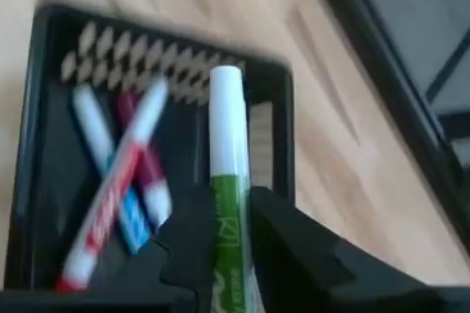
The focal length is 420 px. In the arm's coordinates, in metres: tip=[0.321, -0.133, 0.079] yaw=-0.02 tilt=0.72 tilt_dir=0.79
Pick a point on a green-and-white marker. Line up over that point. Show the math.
Green-and-white marker: pixel (224, 171)
Where the gripper would land: (130, 194)
Gap right in the picture ≈ -0.006 m (as if seen from straight overhead; perspective puts the point's pixel right of the landing spot)
Gap up in the picture ≈ 0.007 m
Picture right, in the arm's axes = (cos(yaw), sin(yaw)) = (cos(-0.02), sin(-0.02)) = (1.000, -0.020)
Picture up, in the arm's axes = (-sin(yaw), cos(yaw)) = (0.020, 1.000)
Move = gap right × picture right + gap up × picture up = -0.006 × (1.000, -0.020) + 0.007 × (0.020, 1.000) = (-0.006, 0.007) m
New position = tip + move = (0.321, -0.133) + (-0.006, 0.007) = (0.315, -0.126) m
Length of the move = √((-0.006)² + 0.007²) = 0.009 m
Lined up to begin with (within 0.02 m)? 0.009 < 0.02, so yes
